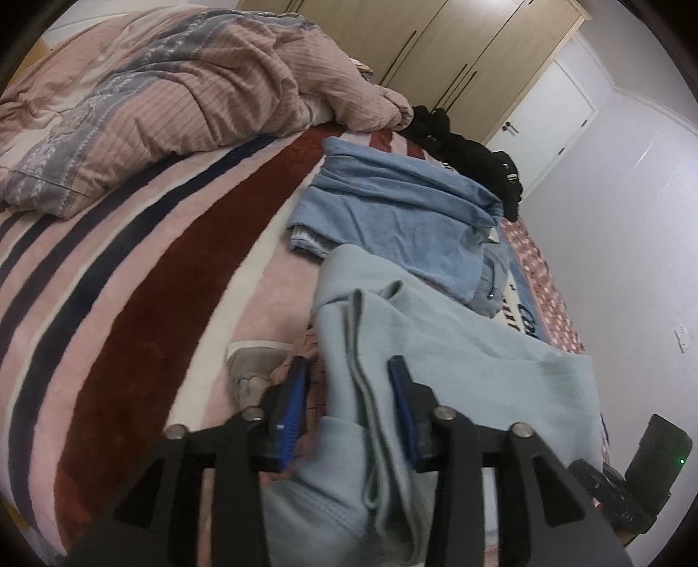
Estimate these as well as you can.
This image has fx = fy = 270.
- Is the rumpled duvet seen at 165,104 further back in the scene than the pale blue pants seen at 458,349? Return JSON.
- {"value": true}
- I'm wondering how far the rumpled duvet seen at 165,104 is from the pale blue pants seen at 458,349. Give it in centimeters. Return JSON.
- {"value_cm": 41.5}
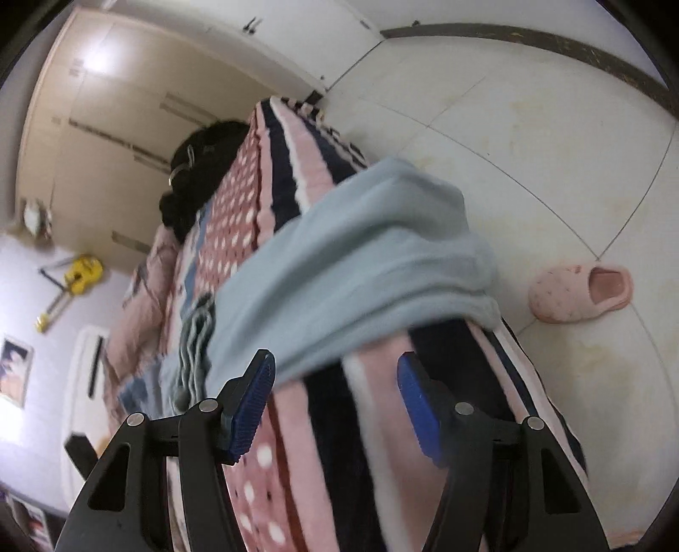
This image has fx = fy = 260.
- Is point 532,243 further back in the scene than the pants seen at 348,272? Return JSON.
- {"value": true}
- I'm wondering how far the pants seen at 348,272 is from point 263,330. Give it in centimeters. Return JSON.
- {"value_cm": 7.9}
